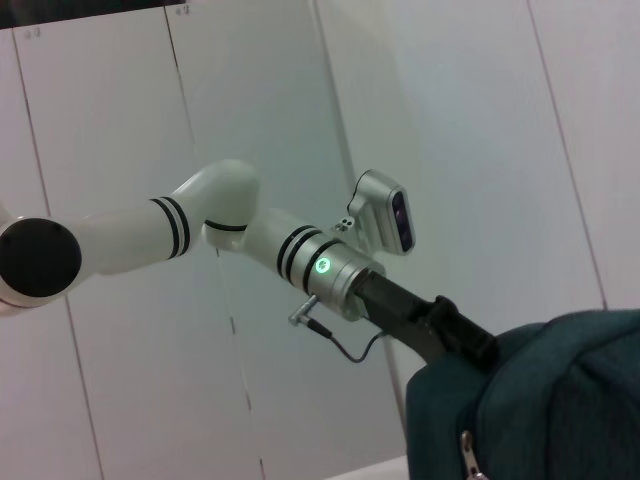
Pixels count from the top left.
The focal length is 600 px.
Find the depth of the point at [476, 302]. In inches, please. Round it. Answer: Maybe 41 inches.
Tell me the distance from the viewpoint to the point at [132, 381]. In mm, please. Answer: About 1473 millimetres from the camera.
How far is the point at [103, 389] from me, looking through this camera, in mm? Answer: Depth: 1466 millimetres.
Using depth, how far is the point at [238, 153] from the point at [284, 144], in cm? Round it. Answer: They're about 12 centimetres apart.
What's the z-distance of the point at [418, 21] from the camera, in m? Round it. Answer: Roughly 1.02 metres from the viewpoint.
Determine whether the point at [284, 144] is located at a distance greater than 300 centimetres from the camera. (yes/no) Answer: No
